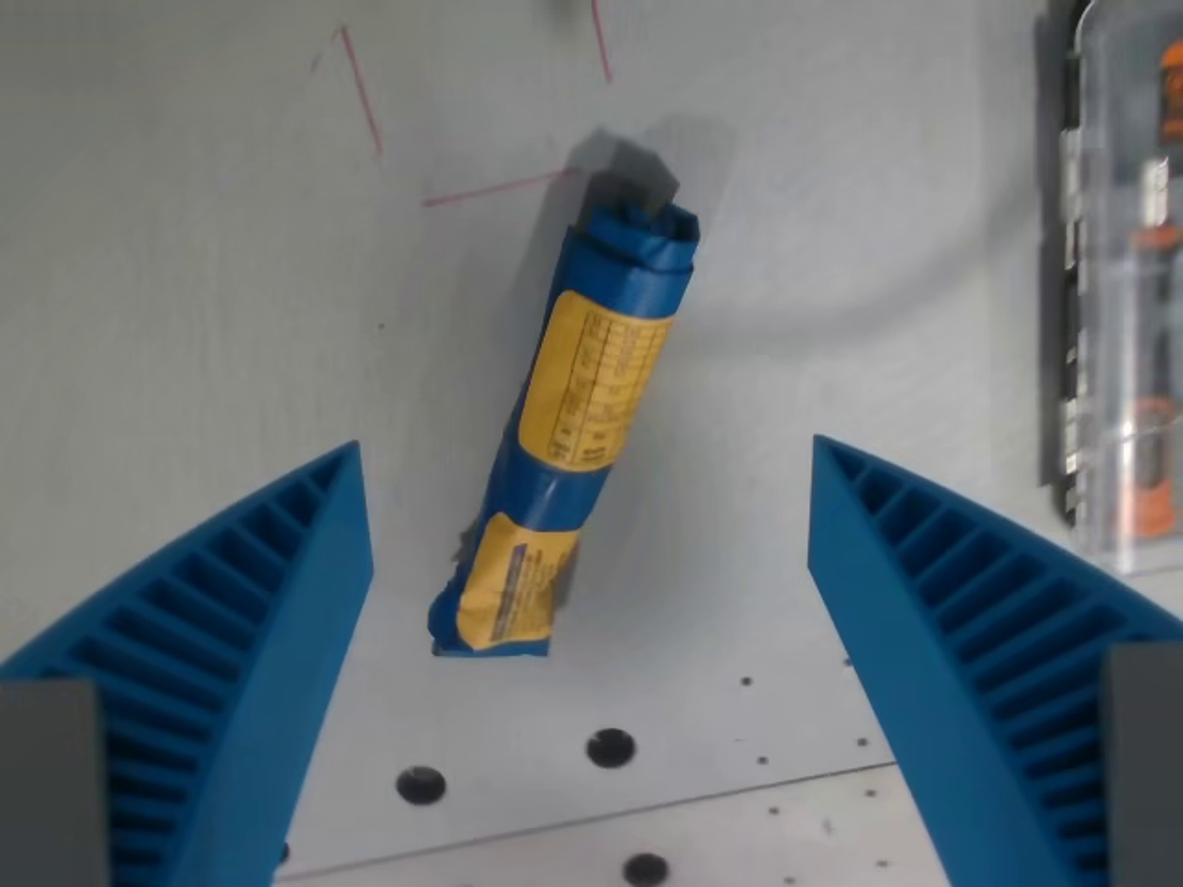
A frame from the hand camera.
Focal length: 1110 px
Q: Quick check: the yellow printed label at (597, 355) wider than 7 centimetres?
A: no
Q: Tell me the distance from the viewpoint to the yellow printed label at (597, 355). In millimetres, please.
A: Somewhere near 297 millimetres.
